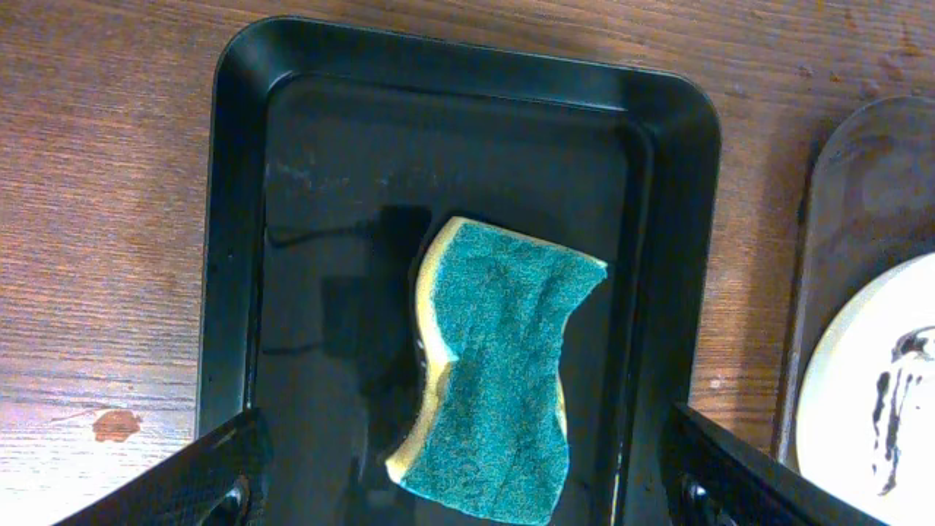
How far do I shift left or right to line up with the sponge? No need to be exact.
15 mm right
how far ahead along the gripper direction is the smaller black tray at (387, 130)
No need to be exact.
141 mm
Along the approach direction, how far must the gripper still advance to reach the sponge? No need to be exact.
92 mm
Which vertical adjustment, up or down in the camera picture, aims the jaws straight at the smaller black tray at (387, 130)?
up
From the wrist camera, does the smaller black tray at (387, 130) show up left or right of the gripper?
left
